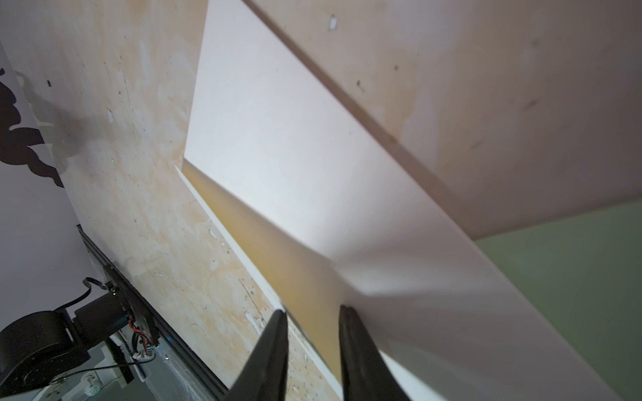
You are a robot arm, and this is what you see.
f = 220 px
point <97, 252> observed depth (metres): 0.494
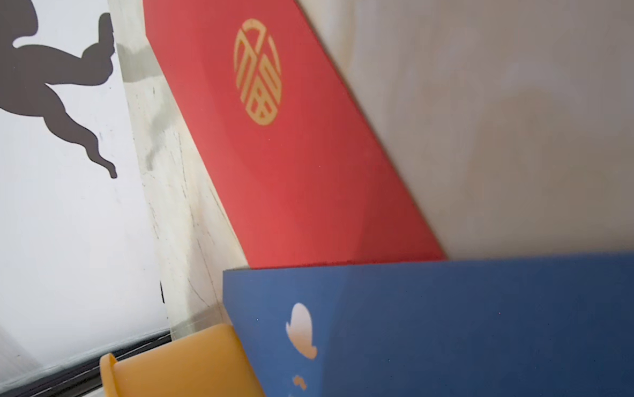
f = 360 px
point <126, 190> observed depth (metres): 0.481
